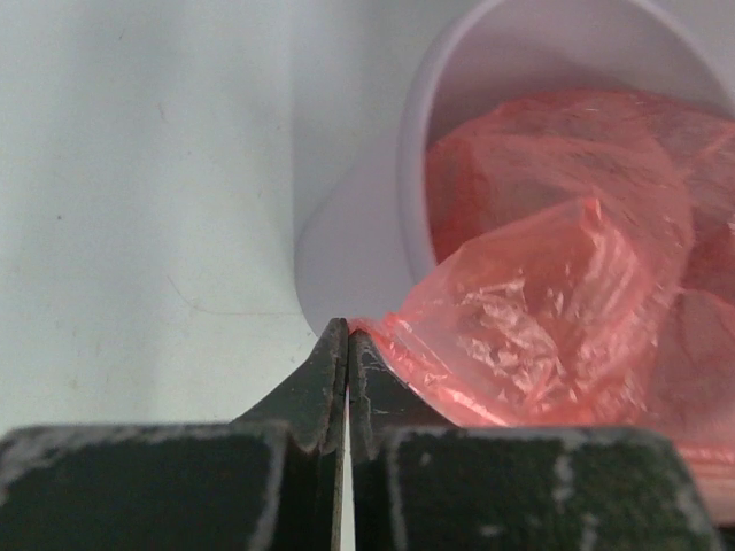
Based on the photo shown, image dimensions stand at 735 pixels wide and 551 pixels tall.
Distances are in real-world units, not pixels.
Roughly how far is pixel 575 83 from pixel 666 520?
1.069 ft

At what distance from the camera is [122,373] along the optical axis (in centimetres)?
38.3

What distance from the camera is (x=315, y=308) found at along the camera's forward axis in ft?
1.354

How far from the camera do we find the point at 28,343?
0.360 m

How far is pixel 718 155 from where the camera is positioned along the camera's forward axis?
0.280 metres

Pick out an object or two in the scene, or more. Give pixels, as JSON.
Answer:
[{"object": "bin", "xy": [360, 230]}]

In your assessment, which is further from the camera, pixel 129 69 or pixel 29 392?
pixel 129 69

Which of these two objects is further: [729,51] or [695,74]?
[729,51]

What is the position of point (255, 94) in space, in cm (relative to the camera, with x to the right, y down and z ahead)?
(-10.4, -16.8, 45.4)

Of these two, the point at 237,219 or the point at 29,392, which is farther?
the point at 237,219

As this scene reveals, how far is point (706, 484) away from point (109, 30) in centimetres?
51.1

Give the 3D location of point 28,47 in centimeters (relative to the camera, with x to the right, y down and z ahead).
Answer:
(-27.1, -18.2, 38.3)

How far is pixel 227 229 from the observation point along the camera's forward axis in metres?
0.429

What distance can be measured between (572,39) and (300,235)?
0.872 feet

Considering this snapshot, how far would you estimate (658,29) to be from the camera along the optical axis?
0.276 meters

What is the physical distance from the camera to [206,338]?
1.349 ft

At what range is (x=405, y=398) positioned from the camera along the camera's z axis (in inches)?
3.49

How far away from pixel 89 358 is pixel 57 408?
0.135ft
